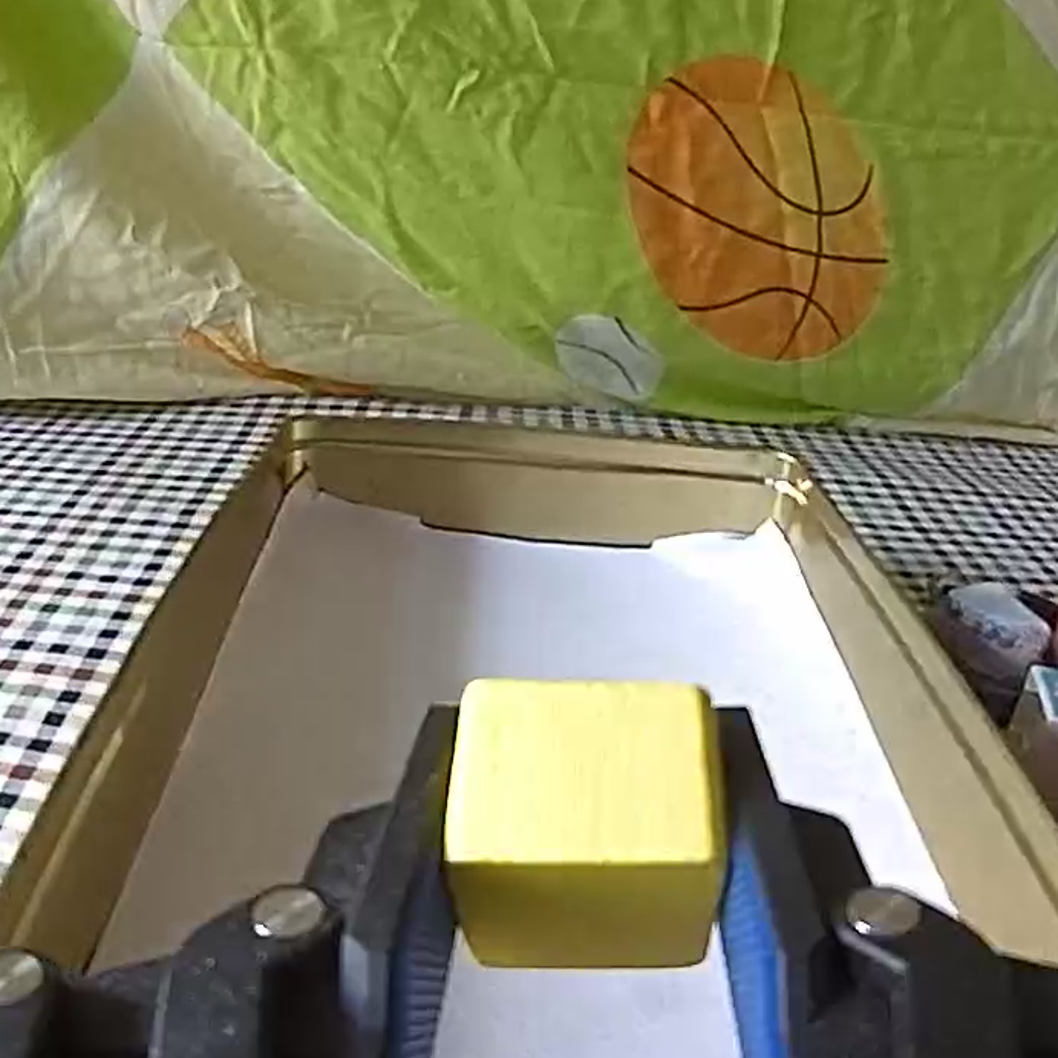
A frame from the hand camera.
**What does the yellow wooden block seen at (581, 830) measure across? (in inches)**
~1 inch.

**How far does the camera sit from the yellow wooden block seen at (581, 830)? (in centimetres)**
~9 centimetres.

